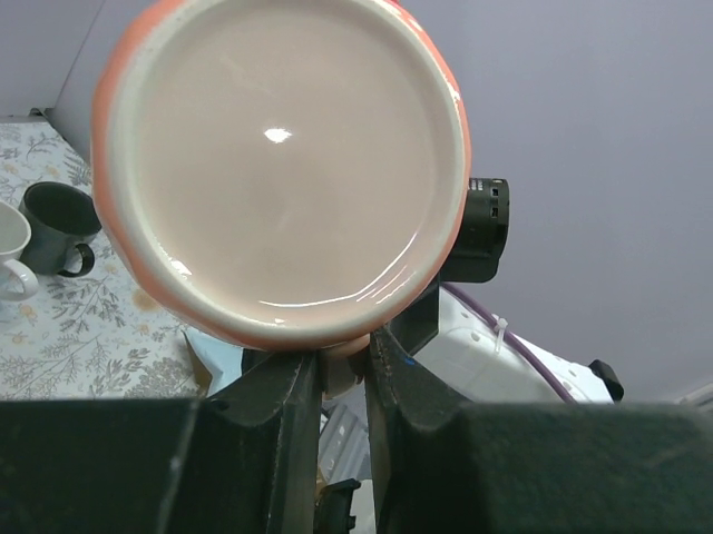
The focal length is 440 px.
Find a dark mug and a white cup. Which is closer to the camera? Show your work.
Dark mug: at (60, 214), depth ≈ 56.1 cm
White cup: at (16, 233), depth ≈ 48.8 cm
Depths: 48.8 < 56.1
Closer to the camera: white cup
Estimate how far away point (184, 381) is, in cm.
61.2
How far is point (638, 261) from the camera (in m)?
0.597
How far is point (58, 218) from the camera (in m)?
0.560
